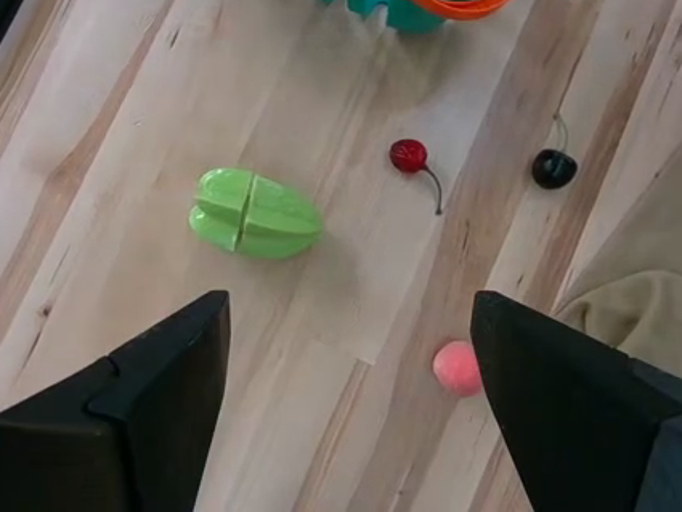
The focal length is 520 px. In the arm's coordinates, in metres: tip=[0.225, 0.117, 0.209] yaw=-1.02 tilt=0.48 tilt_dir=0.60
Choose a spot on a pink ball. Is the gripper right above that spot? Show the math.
Pink ball: at (456, 368)
Spot straight below the gripper: (341, 304)
Error right in the image ≈ 0.067 m
Error up in the image ≈ -0.036 m
Image right, in the arm's axes = (cos(yaw), sin(yaw)) = (cos(-1.02), sin(-1.02)) = (0.523, -0.852)
Image up, in the arm's axes = (-sin(yaw), cos(yaw)) = (0.852, 0.523)
Move = error right × image right + error up × image up = 0.067 × (0.523, -0.852) + (-0.036) × (0.852, 0.523) = (0.004, -0.076) m
Target = tip + move = (0.225, 0.117) + (0.004, -0.076) = (0.229, 0.041) m
Length of the move = √(0.004² + (-0.076)²) = 0.076 m
Lined up (within 0.02 m)? 0.076 ≥ 0.02, so no
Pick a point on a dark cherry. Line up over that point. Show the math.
Dark cherry: at (554, 170)
Spot straight below the gripper: (341, 304)
Error right in the image ≈ 0.132 m
Error up in the image ≈ 0.082 m
Image right, in the arm's axes = (cos(yaw), sin(yaw)) = (cos(-1.02), sin(-1.02)) = (0.523, -0.852)
Image up, in the arm's axes = (-sin(yaw), cos(yaw)) = (0.852, 0.523)
Move = error right × image right + error up × image up = 0.132 × (0.523, -0.852) + 0.082 × (0.852, 0.523) = (0.139, -0.070) m
Target = tip + move = (0.225, 0.117) + (0.139, -0.070) = (0.364, 0.047) m
Length of the move = √(0.139² + (-0.070)²) = 0.156 m
Lined up to begin with (within 0.02 m)? 0.156 ≥ 0.02, so no
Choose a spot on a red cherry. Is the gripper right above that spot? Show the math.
Red cherry: at (408, 158)
Spot straight below the gripper: (341, 304)
Error right in the image ≈ 0.042 m
Error up in the image ≈ 0.091 m
Image right, in the arm's axes = (cos(yaw), sin(yaw)) = (cos(-1.02), sin(-1.02)) = (0.523, -0.852)
Image up, in the arm's axes = (-sin(yaw), cos(yaw)) = (0.852, 0.523)
Move = error right × image right + error up × image up = 0.042 × (0.523, -0.852) + 0.091 × (0.852, 0.523) = (0.099, 0.012) m
Target = tip + move = (0.225, 0.117) + (0.099, 0.012) = (0.324, 0.129) m
Length of the move = √(0.099² + 0.012²) = 0.100 m
Lined up (within 0.02 m)? 0.100 ≥ 0.02, so no
